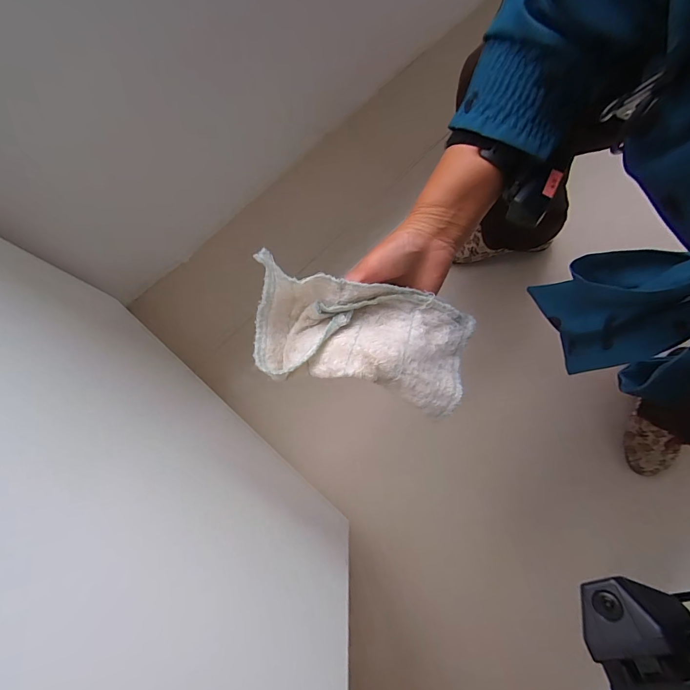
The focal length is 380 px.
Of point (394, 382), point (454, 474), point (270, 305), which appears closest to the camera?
point (394, 382)

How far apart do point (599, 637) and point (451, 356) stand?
24.7 centimetres

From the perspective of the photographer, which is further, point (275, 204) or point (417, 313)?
point (275, 204)

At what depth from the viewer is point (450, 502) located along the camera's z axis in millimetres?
709

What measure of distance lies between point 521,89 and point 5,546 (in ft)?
2.21

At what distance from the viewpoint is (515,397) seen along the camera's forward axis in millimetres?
766

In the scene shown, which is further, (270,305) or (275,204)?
(275,204)

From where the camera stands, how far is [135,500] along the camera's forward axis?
496 millimetres

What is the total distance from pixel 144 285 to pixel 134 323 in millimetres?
193

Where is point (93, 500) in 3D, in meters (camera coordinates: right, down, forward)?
(-0.312, 0.192, 0.474)

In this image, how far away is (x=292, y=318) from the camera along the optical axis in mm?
389

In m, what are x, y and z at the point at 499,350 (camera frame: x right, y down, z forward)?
(0.310, 0.010, 0.768)

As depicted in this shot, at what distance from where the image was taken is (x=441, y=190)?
0.35 metres

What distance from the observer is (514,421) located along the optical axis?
0.76 metres

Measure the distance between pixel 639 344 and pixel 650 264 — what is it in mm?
62

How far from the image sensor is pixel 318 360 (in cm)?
35.7

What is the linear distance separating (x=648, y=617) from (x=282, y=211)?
0.89 m

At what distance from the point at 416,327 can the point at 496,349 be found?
46.7cm

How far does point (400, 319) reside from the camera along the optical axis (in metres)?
0.37

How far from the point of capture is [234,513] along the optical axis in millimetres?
546

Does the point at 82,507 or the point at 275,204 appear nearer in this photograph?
the point at 82,507

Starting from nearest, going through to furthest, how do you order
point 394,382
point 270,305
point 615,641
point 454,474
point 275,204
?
point 615,641, point 394,382, point 270,305, point 454,474, point 275,204

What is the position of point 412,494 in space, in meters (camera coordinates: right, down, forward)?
(0.126, 0.279, 0.714)
